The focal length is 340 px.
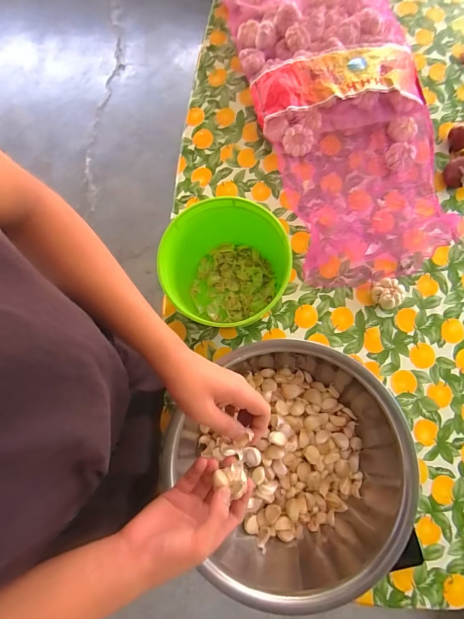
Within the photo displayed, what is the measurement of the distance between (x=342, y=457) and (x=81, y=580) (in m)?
0.406

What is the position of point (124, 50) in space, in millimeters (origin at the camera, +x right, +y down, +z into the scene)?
(-521, -1263, 1679)

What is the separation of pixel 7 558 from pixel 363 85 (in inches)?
34.15

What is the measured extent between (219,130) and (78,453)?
711 mm

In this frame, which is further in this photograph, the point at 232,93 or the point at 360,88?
the point at 232,93

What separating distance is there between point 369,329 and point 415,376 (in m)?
0.121

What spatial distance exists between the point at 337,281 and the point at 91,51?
1.890m

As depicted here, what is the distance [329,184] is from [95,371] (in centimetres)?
61.9

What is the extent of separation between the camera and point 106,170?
158.1 cm

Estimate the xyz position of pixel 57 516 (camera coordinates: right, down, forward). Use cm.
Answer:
(-15.6, 18.6, 31.3)

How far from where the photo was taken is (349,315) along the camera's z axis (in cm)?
66.2

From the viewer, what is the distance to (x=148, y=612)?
1.230m

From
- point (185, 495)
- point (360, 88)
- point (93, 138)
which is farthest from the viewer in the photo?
point (93, 138)

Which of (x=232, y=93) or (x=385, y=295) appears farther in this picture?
(x=232, y=93)

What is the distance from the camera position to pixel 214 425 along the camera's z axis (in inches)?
15.55

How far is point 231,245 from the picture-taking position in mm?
690

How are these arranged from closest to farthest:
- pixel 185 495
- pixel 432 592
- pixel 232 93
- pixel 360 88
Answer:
pixel 185 495 < pixel 432 592 < pixel 360 88 < pixel 232 93

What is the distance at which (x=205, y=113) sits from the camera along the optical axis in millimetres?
787

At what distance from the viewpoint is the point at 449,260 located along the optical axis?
0.664m

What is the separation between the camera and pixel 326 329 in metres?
0.660

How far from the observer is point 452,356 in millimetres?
629

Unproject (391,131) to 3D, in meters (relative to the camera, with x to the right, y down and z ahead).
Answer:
(0.340, -0.377, 0.702)

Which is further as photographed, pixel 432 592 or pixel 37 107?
pixel 37 107
